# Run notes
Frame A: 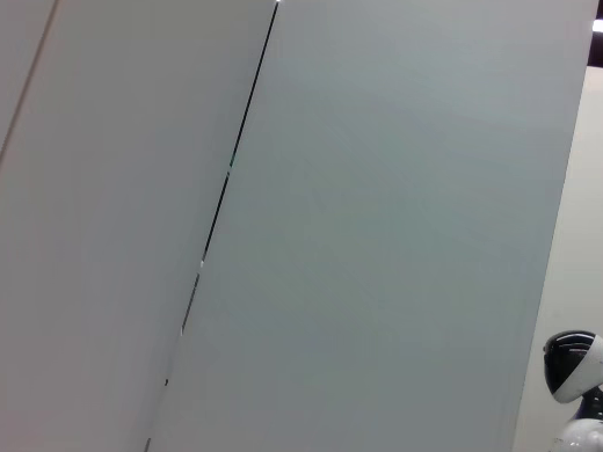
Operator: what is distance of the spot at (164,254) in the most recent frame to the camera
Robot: 763 millimetres
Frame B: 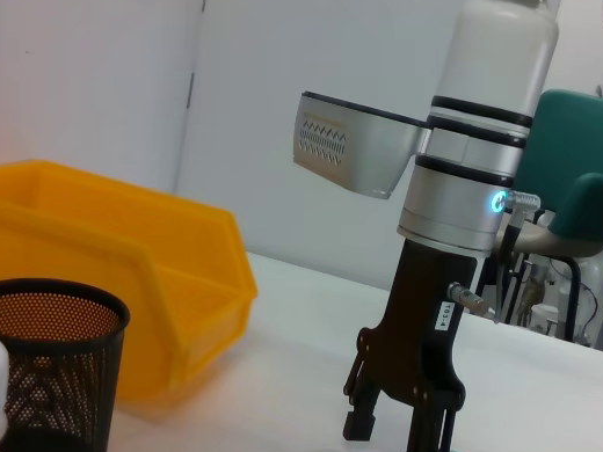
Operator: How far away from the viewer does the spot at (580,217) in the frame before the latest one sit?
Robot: 3085 millimetres
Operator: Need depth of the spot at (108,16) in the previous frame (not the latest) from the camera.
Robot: 573 millimetres
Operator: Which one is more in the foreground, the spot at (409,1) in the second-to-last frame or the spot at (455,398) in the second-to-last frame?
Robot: the spot at (455,398) in the second-to-last frame
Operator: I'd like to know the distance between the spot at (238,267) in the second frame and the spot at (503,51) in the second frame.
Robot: 284 millimetres
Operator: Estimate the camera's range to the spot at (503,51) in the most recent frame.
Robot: 369 millimetres
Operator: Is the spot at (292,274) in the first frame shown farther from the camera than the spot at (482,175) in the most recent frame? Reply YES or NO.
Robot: YES
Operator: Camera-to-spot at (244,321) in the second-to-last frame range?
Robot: 843 millimetres
